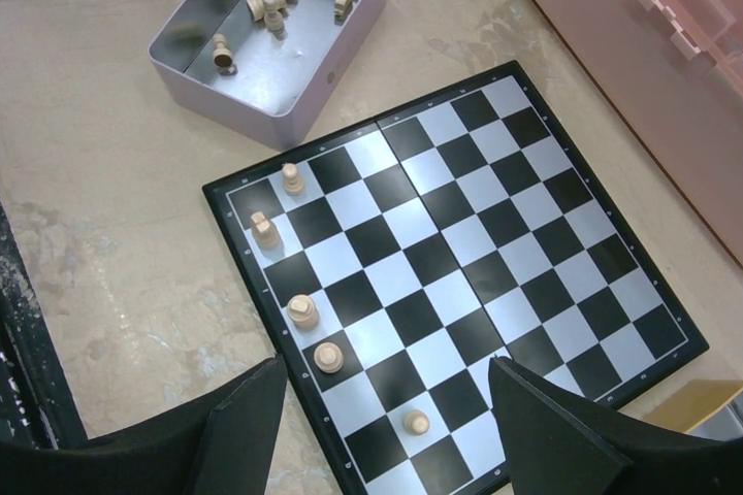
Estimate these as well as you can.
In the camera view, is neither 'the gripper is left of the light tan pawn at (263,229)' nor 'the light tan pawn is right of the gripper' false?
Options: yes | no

no

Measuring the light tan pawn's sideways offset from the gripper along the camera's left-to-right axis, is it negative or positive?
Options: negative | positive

negative

